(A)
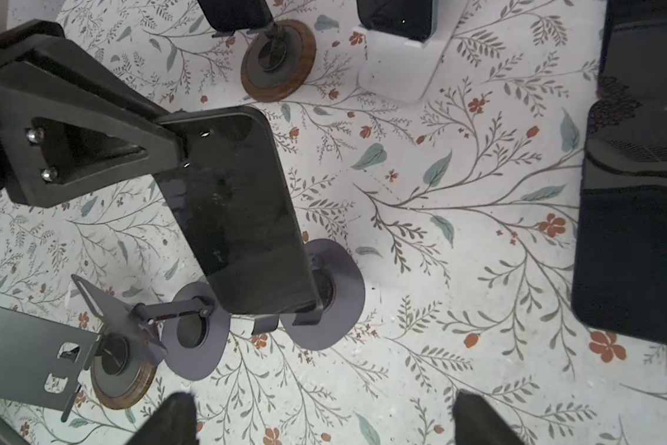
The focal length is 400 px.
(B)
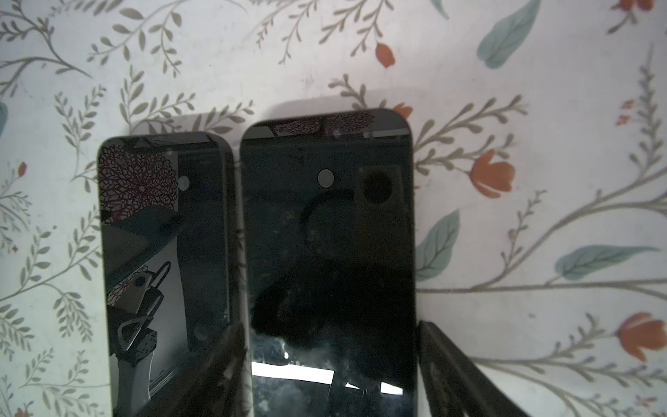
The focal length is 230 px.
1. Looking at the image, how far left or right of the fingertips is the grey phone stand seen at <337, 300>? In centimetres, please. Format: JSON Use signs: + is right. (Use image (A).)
{"right_cm": 1.2}
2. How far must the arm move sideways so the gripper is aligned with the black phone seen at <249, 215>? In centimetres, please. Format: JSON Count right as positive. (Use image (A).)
{"right_cm": -4.0}
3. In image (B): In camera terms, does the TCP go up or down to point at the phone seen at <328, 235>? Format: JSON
{"estimate": "up"}
